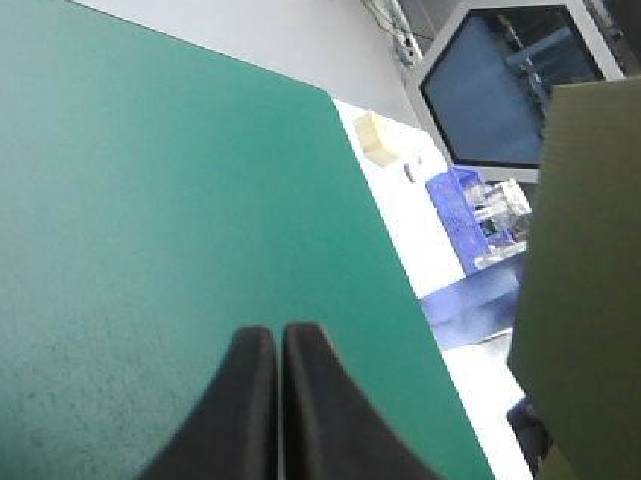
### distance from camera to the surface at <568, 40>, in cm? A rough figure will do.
roughly 125 cm

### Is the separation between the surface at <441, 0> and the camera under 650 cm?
yes

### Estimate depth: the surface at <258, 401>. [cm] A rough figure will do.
roughly 9 cm

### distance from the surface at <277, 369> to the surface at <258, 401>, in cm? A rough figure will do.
roughly 1 cm

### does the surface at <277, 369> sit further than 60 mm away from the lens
yes

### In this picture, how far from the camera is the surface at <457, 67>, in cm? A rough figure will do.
roughly 136 cm

